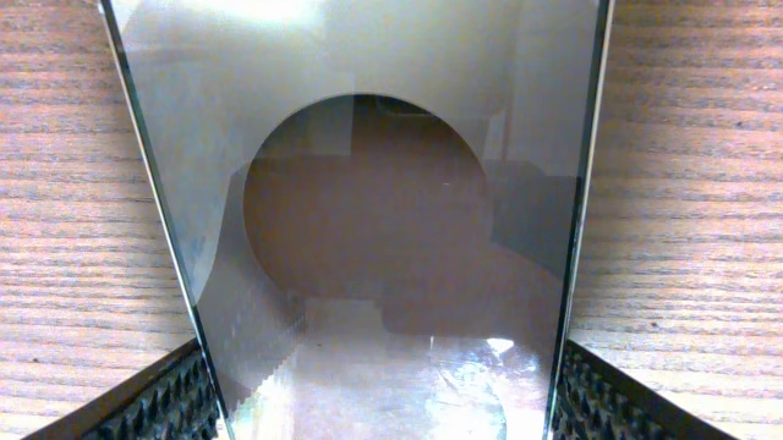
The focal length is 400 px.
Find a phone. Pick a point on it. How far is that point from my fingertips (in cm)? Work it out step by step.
Where the fingertips would meet: pixel (390, 361), depth ≈ 9.5 cm
Phone: pixel (365, 130), depth ≈ 7.4 cm
Forward = object depth - fingertip depth = 7.4 - 9.5 = -2.1 cm
Right of the fingertips ≈ -0.5 cm
Down from the fingertips ≈ -5.1 cm
Total distance = √(forward² + right² + down²) = √((-2.1)² + (-0.5)² + (-5.1)²) = 5.5 cm
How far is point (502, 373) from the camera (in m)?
0.095
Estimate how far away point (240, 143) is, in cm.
7.6
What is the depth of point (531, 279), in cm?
8.5
